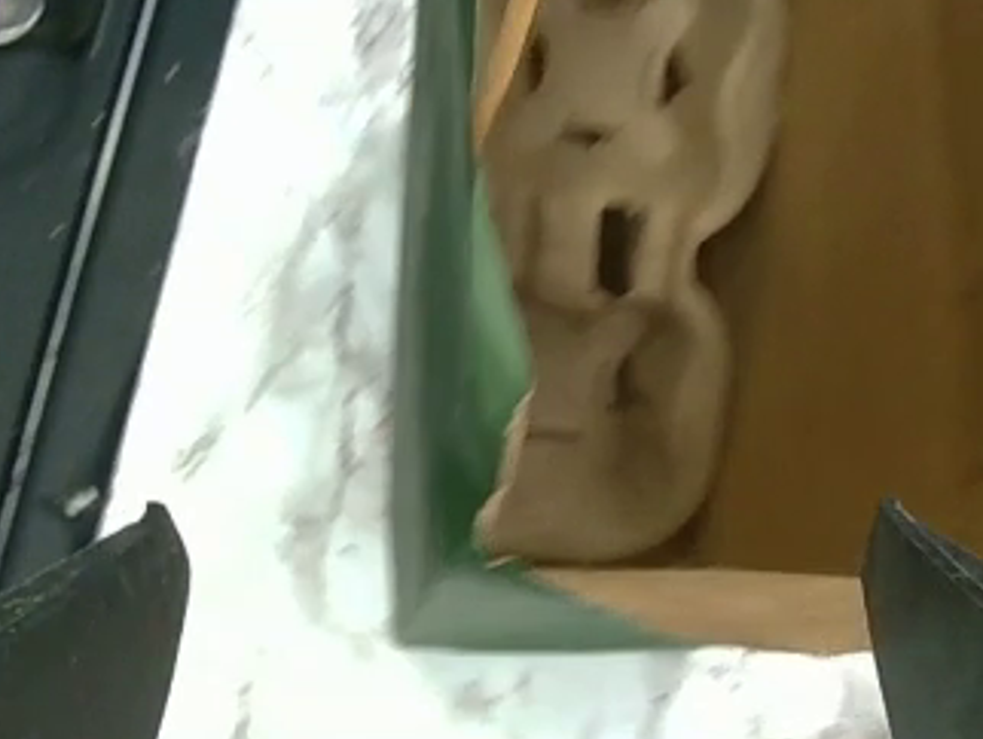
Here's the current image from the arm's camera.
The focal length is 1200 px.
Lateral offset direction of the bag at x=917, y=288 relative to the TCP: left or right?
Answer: right
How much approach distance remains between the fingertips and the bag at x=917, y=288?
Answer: 11.0 centimeters
